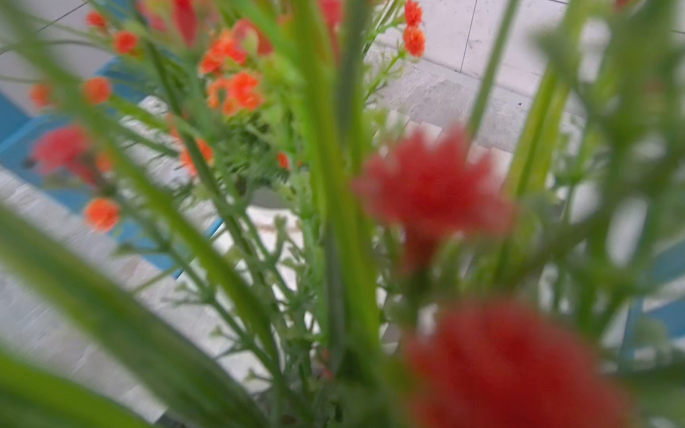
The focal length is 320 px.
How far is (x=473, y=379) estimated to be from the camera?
43 millimetres

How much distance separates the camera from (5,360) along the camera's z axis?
0.046 metres

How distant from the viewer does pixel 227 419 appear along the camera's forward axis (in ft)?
0.270

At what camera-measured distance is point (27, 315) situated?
276 mm

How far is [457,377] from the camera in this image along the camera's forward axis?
0.143 feet
